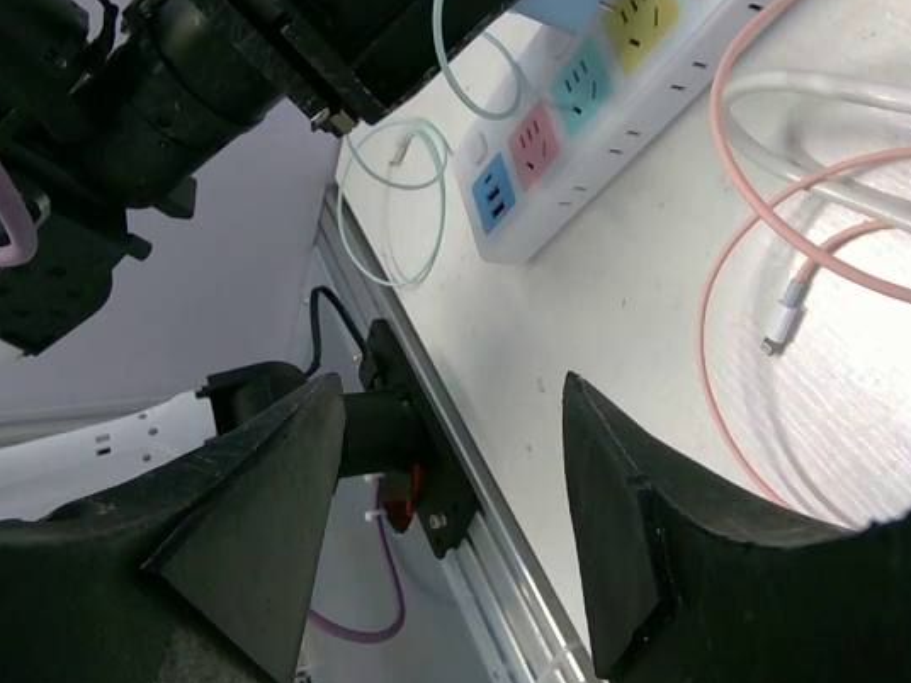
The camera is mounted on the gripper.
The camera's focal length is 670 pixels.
Only counting the approach direction, the strip seen at (631,73) is forward of the fingertip plane by 16.8 cm.
Taken left-right from the claw, the strip seen at (631,73) is located 6.9 cm right.
